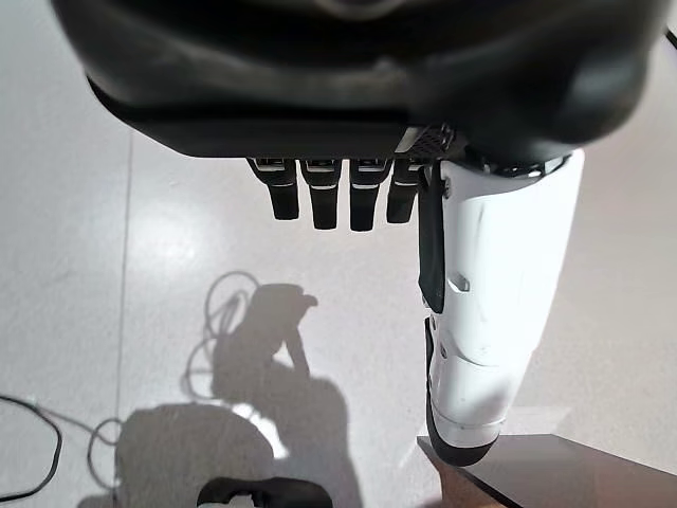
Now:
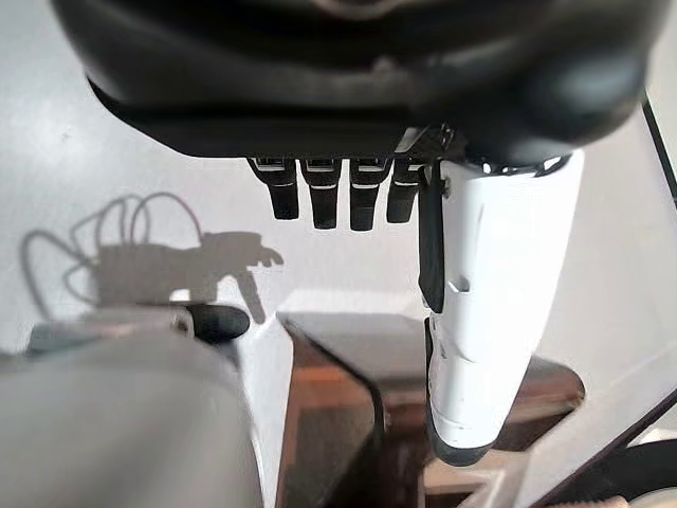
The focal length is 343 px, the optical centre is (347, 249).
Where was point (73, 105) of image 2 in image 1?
[233, 245]
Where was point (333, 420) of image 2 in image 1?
out of view
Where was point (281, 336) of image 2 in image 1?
[427, 466]
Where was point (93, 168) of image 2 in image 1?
[249, 299]
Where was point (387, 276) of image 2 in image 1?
[530, 389]
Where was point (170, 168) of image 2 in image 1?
[310, 292]
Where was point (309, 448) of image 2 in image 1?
out of view
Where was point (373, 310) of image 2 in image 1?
[521, 431]
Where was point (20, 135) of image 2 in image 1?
[194, 277]
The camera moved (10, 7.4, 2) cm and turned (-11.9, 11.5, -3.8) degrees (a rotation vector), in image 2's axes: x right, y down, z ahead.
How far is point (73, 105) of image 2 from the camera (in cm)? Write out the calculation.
Match in image 1: (233, 245)
Lens distortion: small
With the camera's turn undone = (233, 245) rotated by (11.9, -11.5, 3.8) degrees = (148, 157)
Parallax in x = 148 − 73 = 75 px
Pixels from centre = 148 − 347 = -199 px
Depth = (focal length × move right − pixels from centre × move ahead) ÷ parallax = (343 × 10 − (-199) × 2) ÷ 75 = (3430 − (-398)) ÷ 75 = 3828 ÷ 75 = 51.0 cm
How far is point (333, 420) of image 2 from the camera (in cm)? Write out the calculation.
Match in image 1: out of view, so can't triangulate
Estimated depth ≈ 58.5 cm
